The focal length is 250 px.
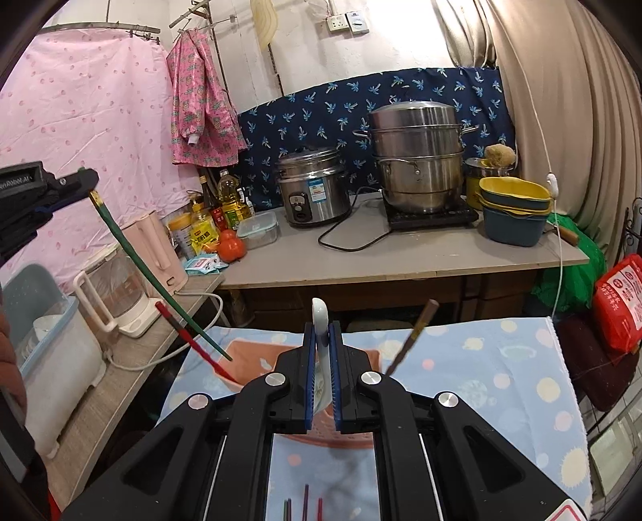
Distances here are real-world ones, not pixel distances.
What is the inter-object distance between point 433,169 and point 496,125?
463 mm

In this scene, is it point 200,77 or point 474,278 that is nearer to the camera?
point 474,278

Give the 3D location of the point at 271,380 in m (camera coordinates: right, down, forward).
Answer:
(-0.017, 0.036, 0.074)

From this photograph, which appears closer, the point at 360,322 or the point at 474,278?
the point at 474,278

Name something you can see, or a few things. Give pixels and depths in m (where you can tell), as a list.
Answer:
- rice cooker (313, 188): 0.791 m
- white ceramic spoon (321, 321)
- basket (257, 357): 0.303 m
- counter (401, 257): 0.600 m
- blender (116, 293): 0.472 m
- red chopstick (193, 345): 0.238 m

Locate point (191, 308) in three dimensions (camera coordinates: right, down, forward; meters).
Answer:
(-0.326, 0.097, 0.551)

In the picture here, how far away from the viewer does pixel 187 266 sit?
0.764 metres

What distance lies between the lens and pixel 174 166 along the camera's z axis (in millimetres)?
900

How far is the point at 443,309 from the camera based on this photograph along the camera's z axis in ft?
2.614

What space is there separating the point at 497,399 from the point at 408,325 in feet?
2.448

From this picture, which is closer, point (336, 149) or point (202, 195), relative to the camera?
point (336, 149)

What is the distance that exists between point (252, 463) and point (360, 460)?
30.1 cm

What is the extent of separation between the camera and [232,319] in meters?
0.849

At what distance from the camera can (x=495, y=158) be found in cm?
61.4

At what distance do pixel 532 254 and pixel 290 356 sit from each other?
2.225 feet

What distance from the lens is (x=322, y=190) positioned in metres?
0.800

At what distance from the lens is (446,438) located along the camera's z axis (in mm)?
46

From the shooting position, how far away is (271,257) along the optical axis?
2.471 feet
